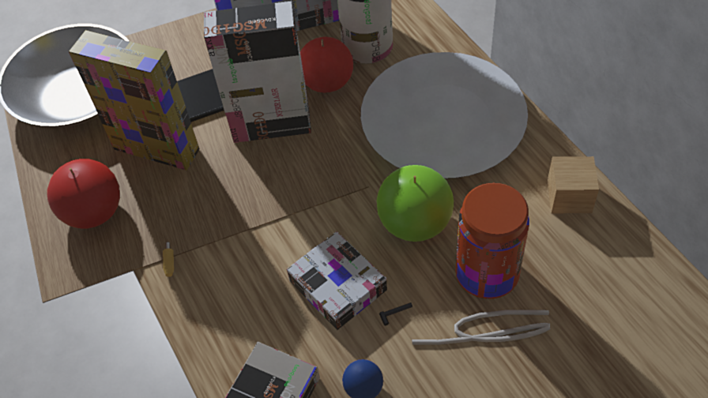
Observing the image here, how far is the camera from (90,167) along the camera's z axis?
3.045 ft

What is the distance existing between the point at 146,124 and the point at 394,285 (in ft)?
1.09

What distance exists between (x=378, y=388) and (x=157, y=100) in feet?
1.25

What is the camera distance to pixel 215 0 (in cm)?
105.2

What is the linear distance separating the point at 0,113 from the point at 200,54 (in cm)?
99.1

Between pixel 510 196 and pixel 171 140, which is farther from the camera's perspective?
pixel 171 140

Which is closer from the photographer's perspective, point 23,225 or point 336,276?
point 336,276

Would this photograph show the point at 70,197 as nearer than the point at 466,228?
No

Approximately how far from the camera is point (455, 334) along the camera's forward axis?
2.831 feet

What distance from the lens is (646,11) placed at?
1.08 metres

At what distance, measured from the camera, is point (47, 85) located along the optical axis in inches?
43.09

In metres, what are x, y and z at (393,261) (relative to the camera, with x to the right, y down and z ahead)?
(0.043, 0.068, 0.917)

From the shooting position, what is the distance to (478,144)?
998 millimetres

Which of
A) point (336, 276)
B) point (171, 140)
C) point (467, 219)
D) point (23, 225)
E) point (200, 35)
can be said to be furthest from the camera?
point (23, 225)

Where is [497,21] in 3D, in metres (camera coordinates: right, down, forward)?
(0.242, -0.299, 1.433)

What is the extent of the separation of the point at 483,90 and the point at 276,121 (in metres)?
0.26

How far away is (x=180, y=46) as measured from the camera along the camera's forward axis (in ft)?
3.70

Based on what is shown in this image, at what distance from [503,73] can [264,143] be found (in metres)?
0.30

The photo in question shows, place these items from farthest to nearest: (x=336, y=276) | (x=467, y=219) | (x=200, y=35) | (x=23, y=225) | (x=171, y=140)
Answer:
(x=23, y=225), (x=200, y=35), (x=171, y=140), (x=336, y=276), (x=467, y=219)

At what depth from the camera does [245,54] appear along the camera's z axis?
90.8 centimetres

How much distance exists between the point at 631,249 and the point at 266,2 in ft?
1.75

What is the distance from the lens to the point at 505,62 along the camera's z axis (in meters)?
1.47

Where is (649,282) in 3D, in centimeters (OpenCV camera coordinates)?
(30.7, 8.7, 88.3)
